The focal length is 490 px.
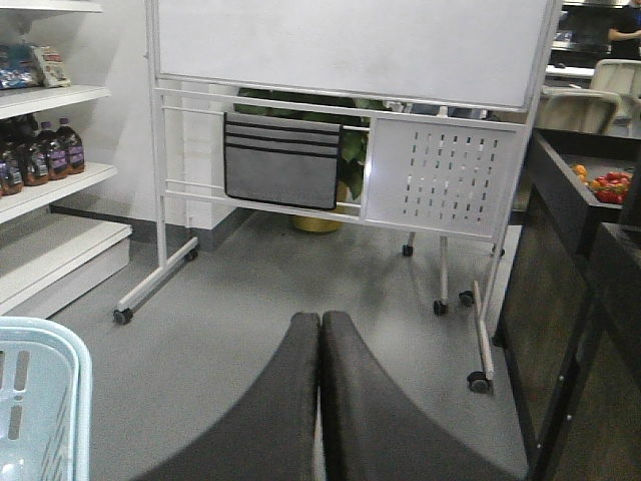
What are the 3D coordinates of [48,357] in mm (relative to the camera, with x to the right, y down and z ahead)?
(-206, 101, 382)

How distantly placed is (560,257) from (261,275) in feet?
4.06

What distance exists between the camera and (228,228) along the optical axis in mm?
2430

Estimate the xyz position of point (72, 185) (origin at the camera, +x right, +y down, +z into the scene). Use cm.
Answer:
(-86.8, -13.7, 176.7)

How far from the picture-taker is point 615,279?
75.5 centimetres

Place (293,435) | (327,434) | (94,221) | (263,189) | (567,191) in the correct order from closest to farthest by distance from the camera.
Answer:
(293,435)
(327,434)
(567,191)
(263,189)
(94,221)

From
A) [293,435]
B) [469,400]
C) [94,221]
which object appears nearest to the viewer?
[293,435]

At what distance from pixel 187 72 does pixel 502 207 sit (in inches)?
43.02

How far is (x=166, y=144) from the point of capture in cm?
206.1

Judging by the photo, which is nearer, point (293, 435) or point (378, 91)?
point (293, 435)

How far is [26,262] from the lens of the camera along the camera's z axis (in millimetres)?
1747

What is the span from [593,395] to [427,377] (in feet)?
2.39

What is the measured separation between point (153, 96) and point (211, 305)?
30.45 inches

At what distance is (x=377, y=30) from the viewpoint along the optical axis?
1.46 meters

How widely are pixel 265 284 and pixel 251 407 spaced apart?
6.500ft

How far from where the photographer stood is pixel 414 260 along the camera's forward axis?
7.601 ft

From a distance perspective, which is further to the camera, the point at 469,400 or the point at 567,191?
the point at 469,400

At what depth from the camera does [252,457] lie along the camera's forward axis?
0.205 ft

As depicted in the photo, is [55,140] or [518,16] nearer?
[518,16]

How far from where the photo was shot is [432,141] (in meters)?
1.53

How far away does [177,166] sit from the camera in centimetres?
212.2

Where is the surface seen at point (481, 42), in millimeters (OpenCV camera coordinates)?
(460, -515, 1411)

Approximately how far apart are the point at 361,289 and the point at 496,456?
34.69 inches
